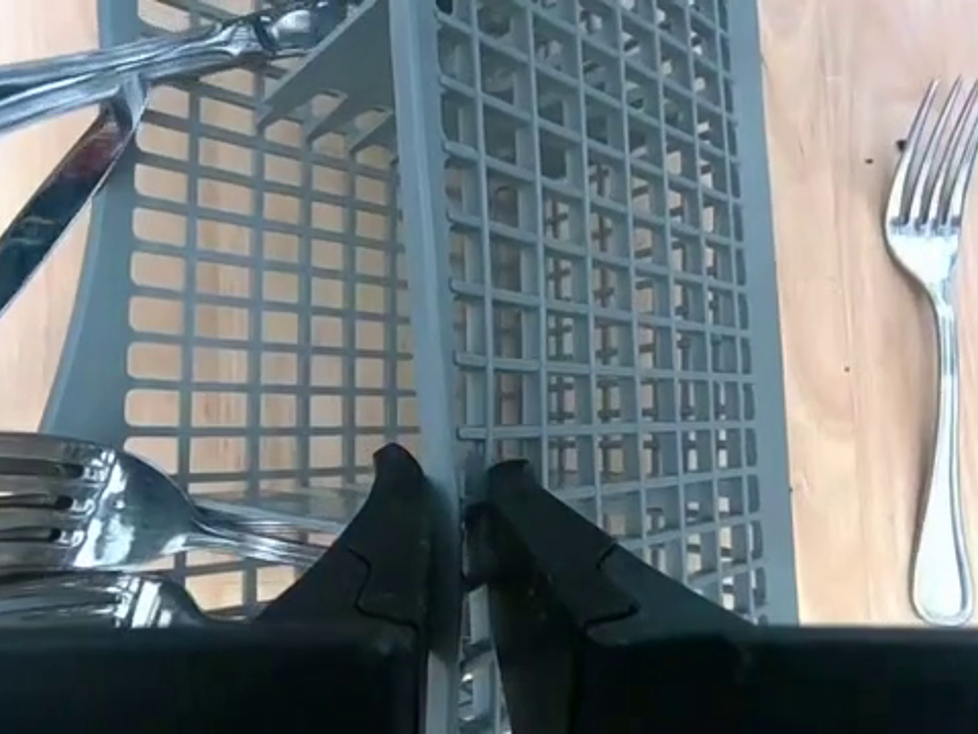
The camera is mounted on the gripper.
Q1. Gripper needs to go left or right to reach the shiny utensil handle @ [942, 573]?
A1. Right.

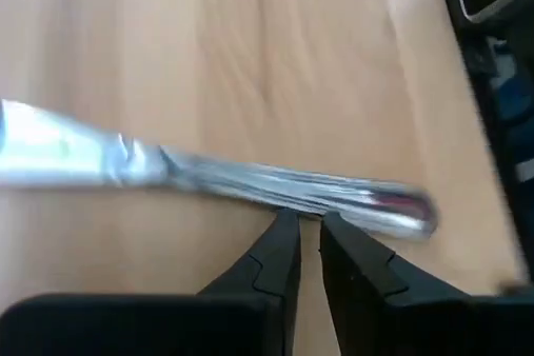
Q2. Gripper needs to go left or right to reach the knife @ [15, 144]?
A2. Left.

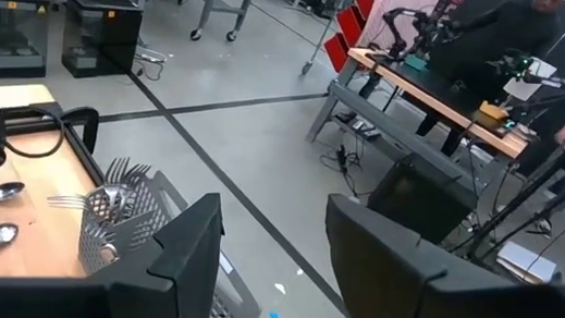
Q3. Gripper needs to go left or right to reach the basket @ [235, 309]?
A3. Left.

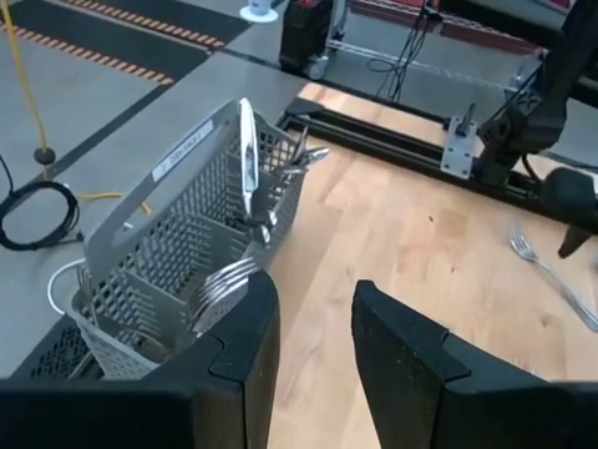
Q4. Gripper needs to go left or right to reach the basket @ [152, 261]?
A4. Left.

